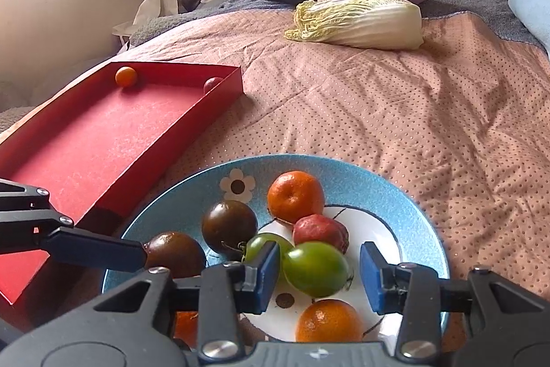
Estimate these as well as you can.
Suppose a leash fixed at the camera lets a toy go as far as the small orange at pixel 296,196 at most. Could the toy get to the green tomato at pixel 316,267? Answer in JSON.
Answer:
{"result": "yes"}
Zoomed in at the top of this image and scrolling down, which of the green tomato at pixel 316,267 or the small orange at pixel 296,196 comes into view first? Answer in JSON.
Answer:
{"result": "the small orange"}
